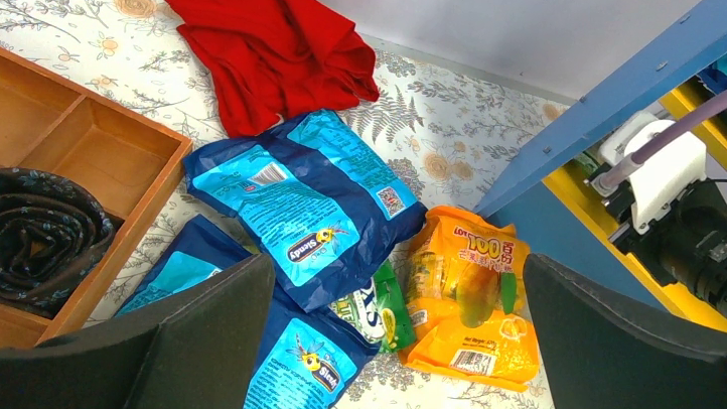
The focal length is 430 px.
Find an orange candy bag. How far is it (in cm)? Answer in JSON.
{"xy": [477, 344], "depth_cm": 40.7}
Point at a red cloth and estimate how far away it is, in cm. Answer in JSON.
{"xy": [281, 49], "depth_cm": 46.6}
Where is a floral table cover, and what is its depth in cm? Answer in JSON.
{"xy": [77, 16], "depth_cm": 43.2}
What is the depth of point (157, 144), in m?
0.386
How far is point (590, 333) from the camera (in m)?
0.097
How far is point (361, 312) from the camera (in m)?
0.401
